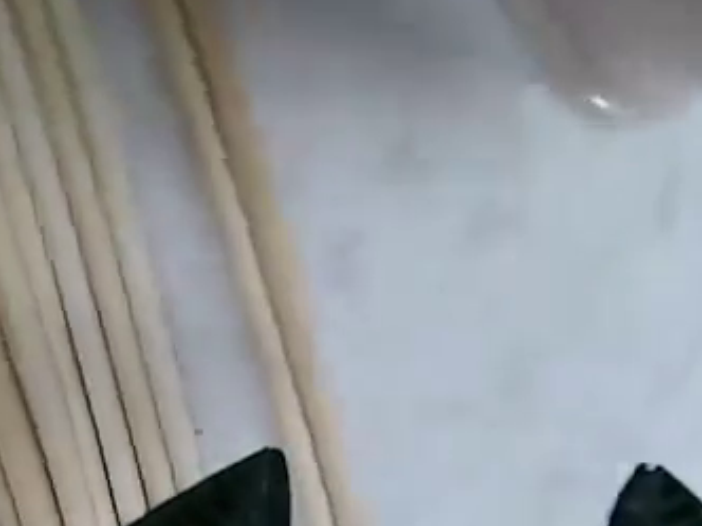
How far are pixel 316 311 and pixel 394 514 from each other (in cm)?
4.4

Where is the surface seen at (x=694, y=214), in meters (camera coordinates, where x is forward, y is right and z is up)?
(0.182, 0.065, 0.009)

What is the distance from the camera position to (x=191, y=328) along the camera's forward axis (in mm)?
176

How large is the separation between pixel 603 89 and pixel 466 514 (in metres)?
0.085

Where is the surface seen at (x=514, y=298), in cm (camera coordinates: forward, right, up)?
(18.1, 3.1, -0.7)

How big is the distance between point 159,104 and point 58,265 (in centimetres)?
3.4

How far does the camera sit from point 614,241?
18.1cm

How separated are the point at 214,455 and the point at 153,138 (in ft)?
0.199

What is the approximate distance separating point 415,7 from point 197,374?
77 millimetres

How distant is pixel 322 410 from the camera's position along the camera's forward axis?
7.13 inches

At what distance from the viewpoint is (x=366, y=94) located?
17.1 cm

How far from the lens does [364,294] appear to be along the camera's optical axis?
17.8 centimetres

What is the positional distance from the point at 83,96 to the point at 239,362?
55mm

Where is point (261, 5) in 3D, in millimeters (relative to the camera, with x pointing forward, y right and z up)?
(167, -15, 44)

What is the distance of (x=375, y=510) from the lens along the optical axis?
18.5 centimetres

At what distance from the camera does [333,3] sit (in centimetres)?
16.8

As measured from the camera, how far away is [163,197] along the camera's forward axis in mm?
172

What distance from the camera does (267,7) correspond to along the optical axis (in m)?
0.167
